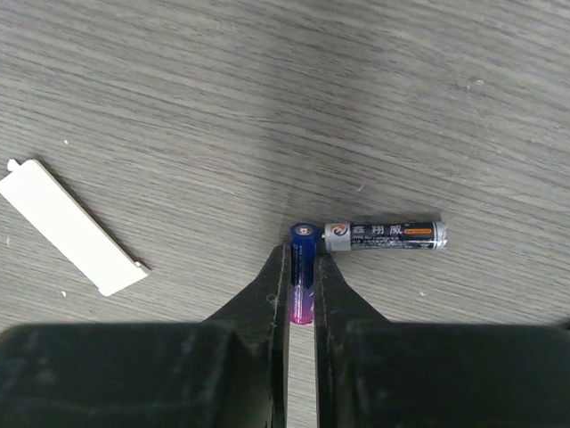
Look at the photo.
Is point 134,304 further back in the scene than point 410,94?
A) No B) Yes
B
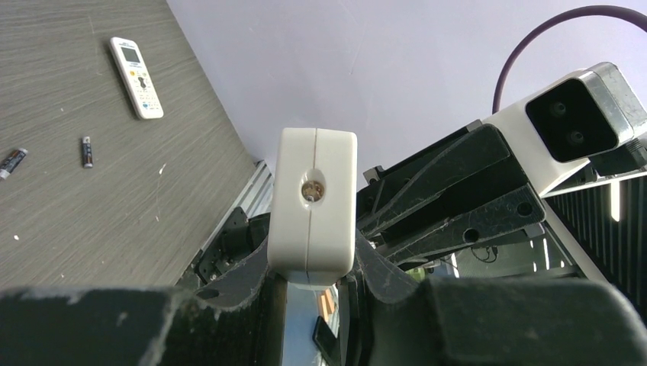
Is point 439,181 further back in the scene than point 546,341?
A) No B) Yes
B
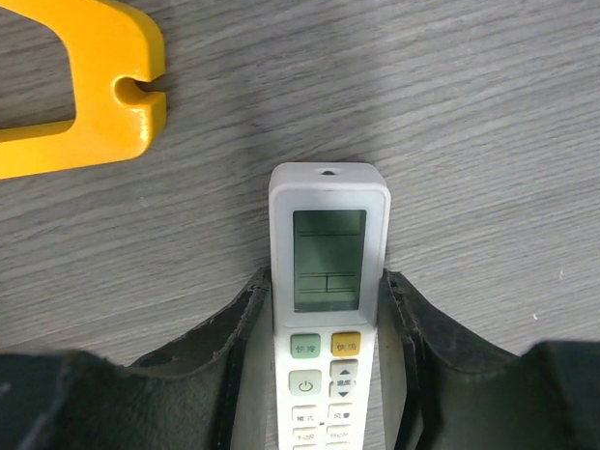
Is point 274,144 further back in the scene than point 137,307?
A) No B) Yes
A
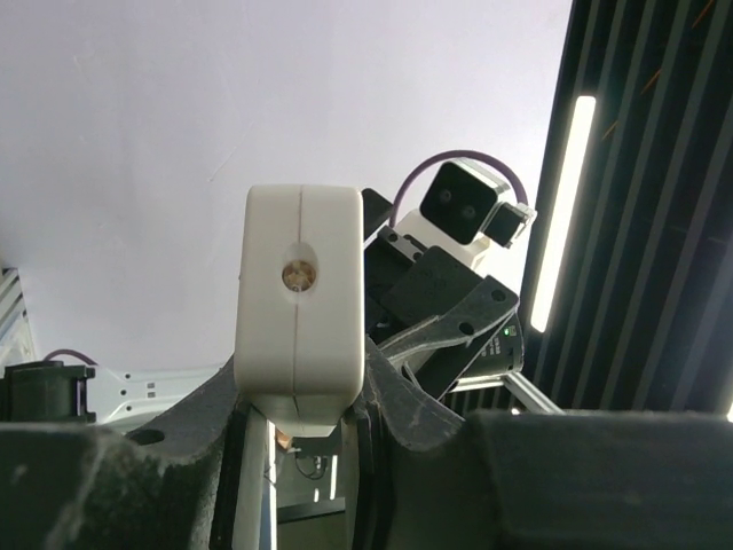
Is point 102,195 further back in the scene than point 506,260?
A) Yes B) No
B
